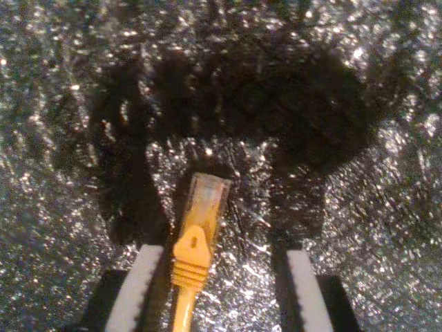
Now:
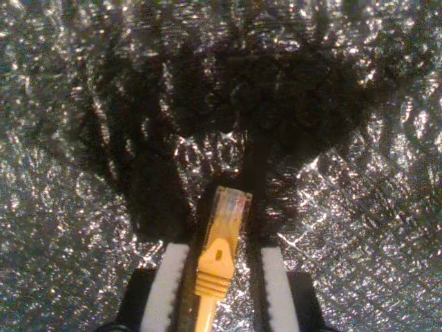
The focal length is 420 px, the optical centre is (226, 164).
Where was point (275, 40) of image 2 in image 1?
[255, 18]
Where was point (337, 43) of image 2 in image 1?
[320, 21]
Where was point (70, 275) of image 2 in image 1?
[53, 266]
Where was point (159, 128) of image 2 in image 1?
[139, 112]
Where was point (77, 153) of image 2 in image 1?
[55, 138]
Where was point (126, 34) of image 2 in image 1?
[102, 13]
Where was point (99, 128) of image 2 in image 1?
[77, 112]
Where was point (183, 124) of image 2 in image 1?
[164, 107]
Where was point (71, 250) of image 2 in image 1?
[53, 240]
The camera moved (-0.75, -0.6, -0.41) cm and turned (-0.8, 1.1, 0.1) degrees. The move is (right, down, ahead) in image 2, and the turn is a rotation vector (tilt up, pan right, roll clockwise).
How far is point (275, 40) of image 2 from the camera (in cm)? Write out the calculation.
Same point in image 1: (255, 18)
Lens distortion: small
With the camera's turn undone = (255, 18) rotated by (0.8, -1.1, -0.1) degrees = (247, 12)
Parallax in x = 247 - 275 = -28 px
Pixels from centre = 247 - 226 = 21 px
Depth = (focal length * move right - pixels from centre * move ahead) / parallax = (420 * (-0.75) - 21 * (-0.41)) / (-28) = (-315 - (-8.61)) / (-28) = -306.39 / (-28) = 10.9 cm
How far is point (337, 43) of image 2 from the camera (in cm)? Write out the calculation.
Same point in image 1: (320, 21)
Lens distortion: small
With the camera's turn undone = (320, 21) rotated by (0.8, -1.1, -0.1) degrees = (312, 15)
Parallax in y = 15 - 43 = -28 px
Pixels from centre = 15 - 164 = -149 px
Depth = (focal length * move down - pixels from centre * move ahead) / parallax = (420 * (-0.6) - (-149) * (-0.41)) / (-28) = (-252 - 61.09) / (-28) = -313.09 / (-28) = 11.2 cm
